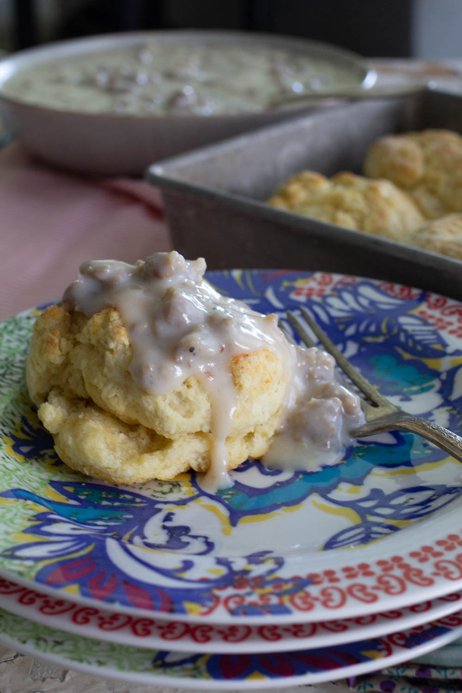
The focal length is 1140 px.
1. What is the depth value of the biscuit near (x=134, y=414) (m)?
0.354 metres
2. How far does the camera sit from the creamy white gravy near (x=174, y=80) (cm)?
69.3 centimetres
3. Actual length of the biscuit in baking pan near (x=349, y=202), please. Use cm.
6.8 centimetres
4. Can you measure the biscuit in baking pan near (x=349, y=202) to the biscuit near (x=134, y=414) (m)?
0.204 metres
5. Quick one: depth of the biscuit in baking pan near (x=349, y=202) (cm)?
51.9 centimetres
